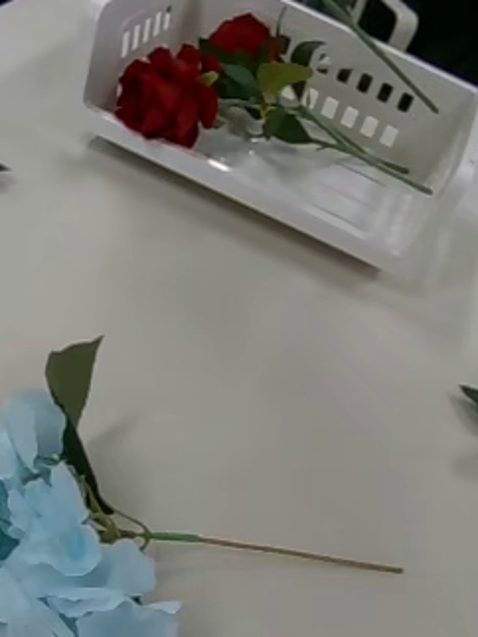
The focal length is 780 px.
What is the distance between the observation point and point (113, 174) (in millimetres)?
747

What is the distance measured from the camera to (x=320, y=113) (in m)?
0.928

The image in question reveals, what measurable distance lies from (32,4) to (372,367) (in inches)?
24.63

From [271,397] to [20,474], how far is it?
0.239 meters

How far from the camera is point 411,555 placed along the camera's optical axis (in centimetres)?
50.6

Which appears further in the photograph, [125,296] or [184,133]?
[184,133]

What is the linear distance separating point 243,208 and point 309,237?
0.069 metres

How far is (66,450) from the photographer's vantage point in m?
0.406

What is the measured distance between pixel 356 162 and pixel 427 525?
0.479m

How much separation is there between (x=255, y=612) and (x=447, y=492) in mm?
195

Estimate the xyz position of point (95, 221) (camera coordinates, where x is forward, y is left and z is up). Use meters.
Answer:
(0.683, 0.122, 0.081)

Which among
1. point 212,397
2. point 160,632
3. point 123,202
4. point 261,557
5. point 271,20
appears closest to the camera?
point 160,632

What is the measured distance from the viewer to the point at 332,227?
0.719 meters

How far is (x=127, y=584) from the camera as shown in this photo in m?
0.345

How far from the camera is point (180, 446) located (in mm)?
520

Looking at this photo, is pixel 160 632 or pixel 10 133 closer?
pixel 160 632

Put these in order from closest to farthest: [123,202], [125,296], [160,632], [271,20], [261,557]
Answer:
[160,632]
[261,557]
[125,296]
[123,202]
[271,20]

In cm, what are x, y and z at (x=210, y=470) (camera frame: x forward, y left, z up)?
(51.2, 1.9, -10.2)

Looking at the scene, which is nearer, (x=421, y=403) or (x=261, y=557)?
(x=261, y=557)

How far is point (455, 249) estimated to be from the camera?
0.841 meters

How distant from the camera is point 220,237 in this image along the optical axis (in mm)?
722

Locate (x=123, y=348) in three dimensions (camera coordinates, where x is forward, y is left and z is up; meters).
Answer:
(0.576, 0.085, -0.023)

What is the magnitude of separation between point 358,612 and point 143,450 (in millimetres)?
173
